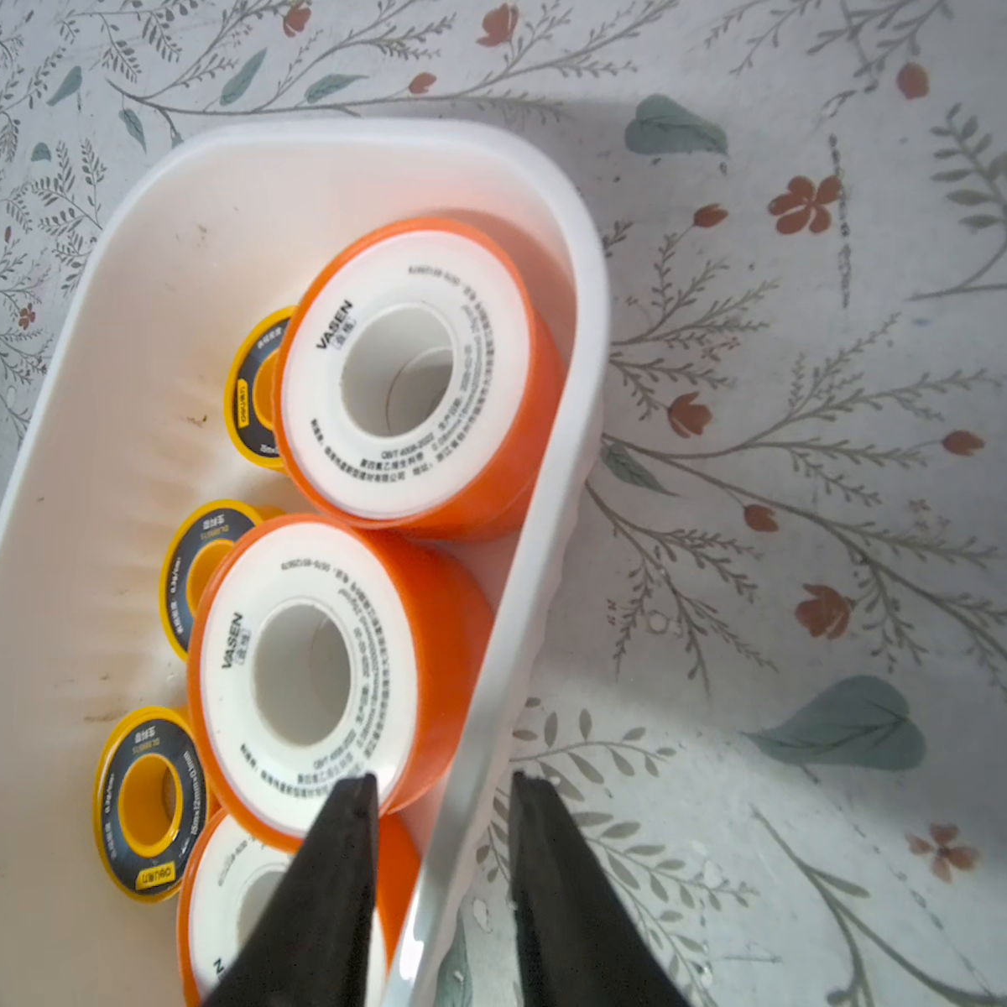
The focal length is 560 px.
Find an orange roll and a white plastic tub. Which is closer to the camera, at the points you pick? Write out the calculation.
Orange roll: pixel (343, 623), depth ~ 13.2 cm
White plastic tub: pixel (19, 928), depth ~ 17.5 cm
Compare the depths: 13.2 < 17.5
Closer to the camera: orange roll
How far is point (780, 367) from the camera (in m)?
0.149
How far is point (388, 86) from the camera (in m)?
0.225
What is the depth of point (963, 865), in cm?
11.9
